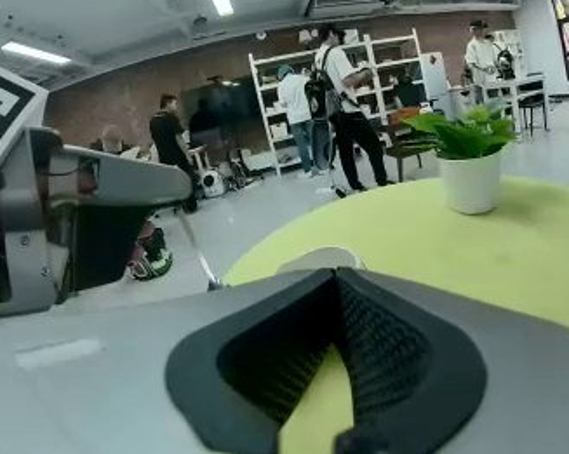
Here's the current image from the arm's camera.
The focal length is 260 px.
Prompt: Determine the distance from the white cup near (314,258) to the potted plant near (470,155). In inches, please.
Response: 11.3 inches

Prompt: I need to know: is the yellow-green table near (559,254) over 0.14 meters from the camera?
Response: yes

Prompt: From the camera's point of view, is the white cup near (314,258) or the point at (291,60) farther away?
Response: the point at (291,60)

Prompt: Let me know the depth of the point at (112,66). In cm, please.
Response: 378.3 centimeters

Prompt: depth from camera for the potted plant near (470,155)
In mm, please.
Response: 332 millimeters

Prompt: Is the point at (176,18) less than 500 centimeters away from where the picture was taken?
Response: yes

